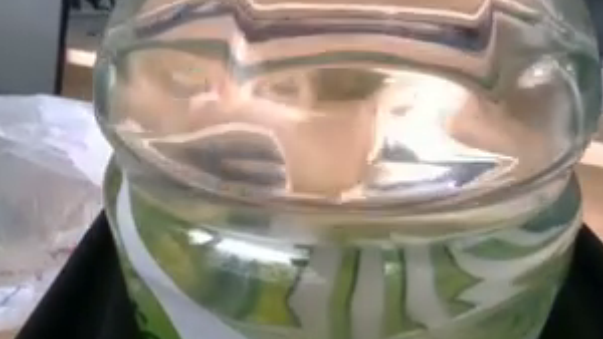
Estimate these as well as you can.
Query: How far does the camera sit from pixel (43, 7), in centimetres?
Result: Approximately 86.1 cm.
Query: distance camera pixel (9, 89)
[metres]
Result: Close to 0.886 m.
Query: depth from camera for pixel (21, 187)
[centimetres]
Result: It's roughly 69.3 cm from the lens.
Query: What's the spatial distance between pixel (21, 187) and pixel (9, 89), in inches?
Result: Estimated: 9.9 in.
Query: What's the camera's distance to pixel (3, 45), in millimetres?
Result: It's roughly 887 mm from the lens.
